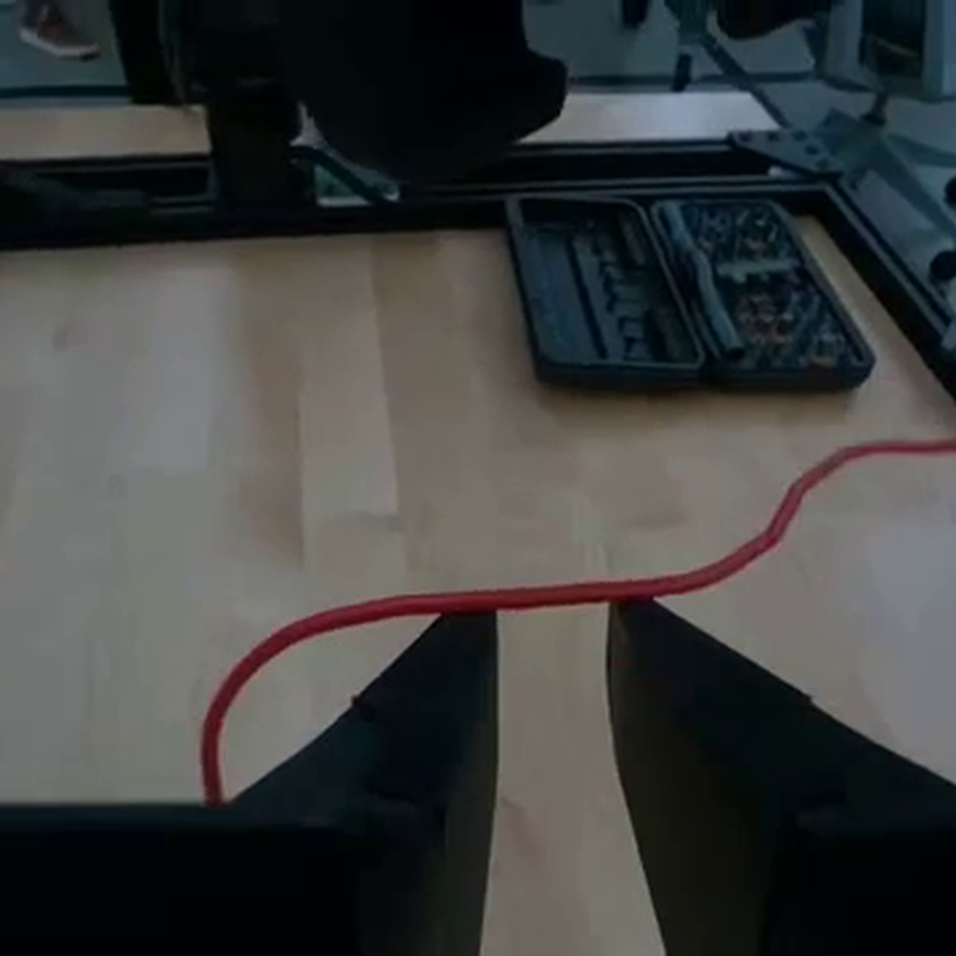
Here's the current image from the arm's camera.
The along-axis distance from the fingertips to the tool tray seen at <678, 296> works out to 38.3 centimetres.
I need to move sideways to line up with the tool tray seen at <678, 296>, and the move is 10.4 centimetres to the right.
